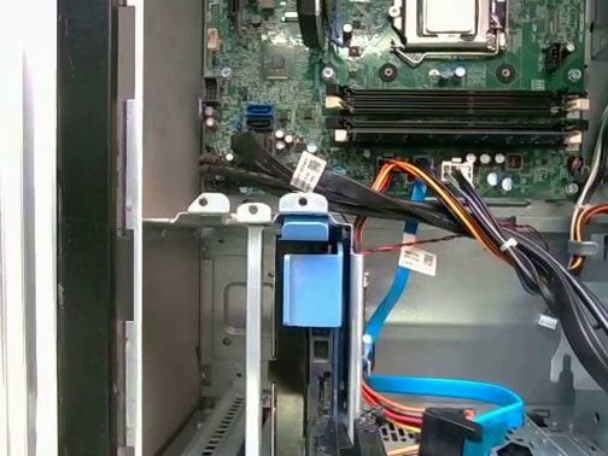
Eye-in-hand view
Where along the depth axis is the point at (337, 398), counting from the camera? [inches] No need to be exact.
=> 7 inches
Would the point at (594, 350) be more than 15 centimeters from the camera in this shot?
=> yes
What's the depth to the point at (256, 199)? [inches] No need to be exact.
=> 13 inches
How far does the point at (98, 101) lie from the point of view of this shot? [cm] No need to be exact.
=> 16 centimeters
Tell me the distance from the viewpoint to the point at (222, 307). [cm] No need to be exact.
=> 33 centimeters
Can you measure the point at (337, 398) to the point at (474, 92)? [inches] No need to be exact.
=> 8 inches
